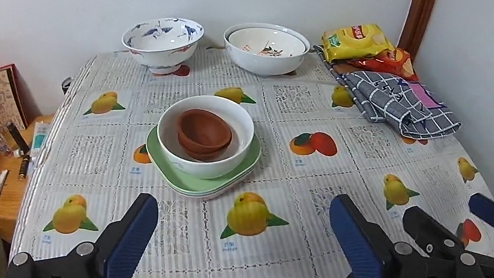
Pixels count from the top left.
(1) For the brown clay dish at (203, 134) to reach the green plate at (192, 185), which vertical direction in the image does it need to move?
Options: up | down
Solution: down
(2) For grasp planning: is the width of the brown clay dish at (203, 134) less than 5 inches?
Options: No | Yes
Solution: Yes
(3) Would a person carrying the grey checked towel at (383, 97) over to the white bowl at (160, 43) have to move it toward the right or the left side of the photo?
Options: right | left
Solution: left
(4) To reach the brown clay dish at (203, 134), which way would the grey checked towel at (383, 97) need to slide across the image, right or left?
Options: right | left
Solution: left
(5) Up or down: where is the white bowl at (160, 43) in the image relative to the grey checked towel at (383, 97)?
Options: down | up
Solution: up
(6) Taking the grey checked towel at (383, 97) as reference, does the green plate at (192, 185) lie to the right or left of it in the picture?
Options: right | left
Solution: left
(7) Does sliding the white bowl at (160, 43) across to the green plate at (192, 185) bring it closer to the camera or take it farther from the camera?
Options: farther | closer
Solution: closer
